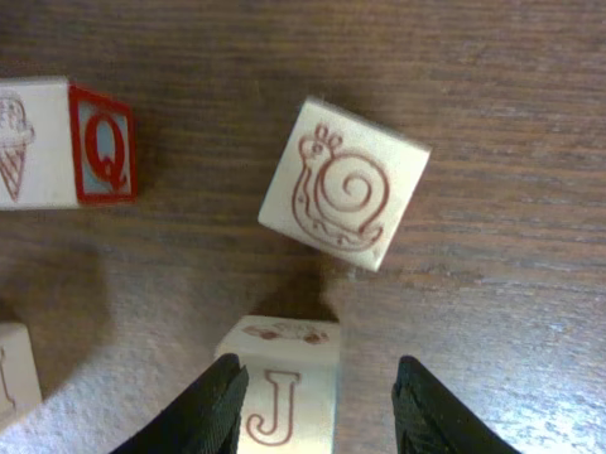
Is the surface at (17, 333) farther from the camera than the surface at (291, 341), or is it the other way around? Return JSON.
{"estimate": "surface at (17, 333)"}
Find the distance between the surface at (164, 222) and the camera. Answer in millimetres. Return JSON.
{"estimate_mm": 130}
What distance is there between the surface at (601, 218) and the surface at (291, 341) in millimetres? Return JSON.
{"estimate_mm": 96}
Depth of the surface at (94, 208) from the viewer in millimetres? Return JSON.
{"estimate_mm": 133}
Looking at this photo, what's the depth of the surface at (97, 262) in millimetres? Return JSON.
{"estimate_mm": 134}
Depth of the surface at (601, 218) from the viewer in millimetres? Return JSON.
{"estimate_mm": 116}
